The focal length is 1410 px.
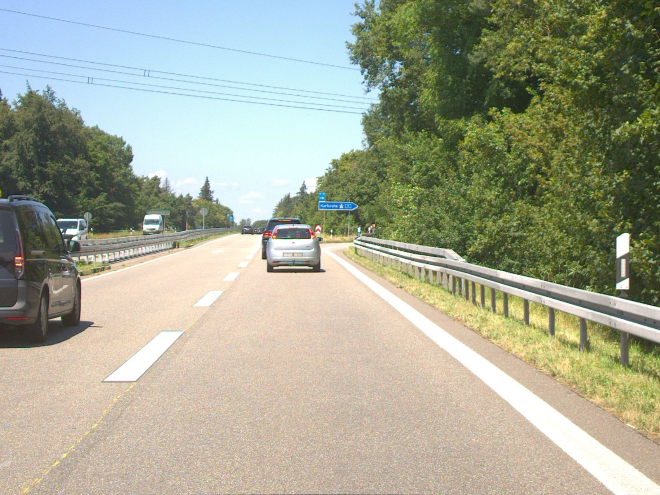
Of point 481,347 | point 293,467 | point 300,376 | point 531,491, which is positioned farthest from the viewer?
point 481,347

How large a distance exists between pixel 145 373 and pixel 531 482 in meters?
7.07

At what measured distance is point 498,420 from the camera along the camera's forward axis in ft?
37.3

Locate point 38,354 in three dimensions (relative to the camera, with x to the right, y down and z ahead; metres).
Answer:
(-3.49, 1.27, 16.90)

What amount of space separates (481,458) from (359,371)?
5.77 metres

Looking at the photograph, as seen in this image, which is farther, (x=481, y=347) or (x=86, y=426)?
(x=481, y=347)

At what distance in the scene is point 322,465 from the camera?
9.11 m

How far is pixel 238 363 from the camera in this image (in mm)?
16147

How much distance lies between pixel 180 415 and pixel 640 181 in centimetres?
885

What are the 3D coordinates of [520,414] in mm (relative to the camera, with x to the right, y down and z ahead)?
(1575, 1370, 11693)

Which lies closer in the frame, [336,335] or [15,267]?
[15,267]

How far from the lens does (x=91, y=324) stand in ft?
74.1

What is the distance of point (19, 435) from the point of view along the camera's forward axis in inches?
408

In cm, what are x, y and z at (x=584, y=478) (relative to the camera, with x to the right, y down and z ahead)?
(158, 142, 880)

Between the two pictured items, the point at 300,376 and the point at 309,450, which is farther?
the point at 300,376

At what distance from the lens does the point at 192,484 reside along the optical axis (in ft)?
27.6

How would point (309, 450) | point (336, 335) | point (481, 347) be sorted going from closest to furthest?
point (309, 450)
point (481, 347)
point (336, 335)

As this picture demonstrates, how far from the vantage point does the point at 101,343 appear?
738 inches

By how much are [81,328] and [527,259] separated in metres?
17.3

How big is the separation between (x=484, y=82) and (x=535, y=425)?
37.6 metres

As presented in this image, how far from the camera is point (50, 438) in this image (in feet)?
33.6

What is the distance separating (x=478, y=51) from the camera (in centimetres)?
4917

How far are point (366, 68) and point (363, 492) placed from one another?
6021cm
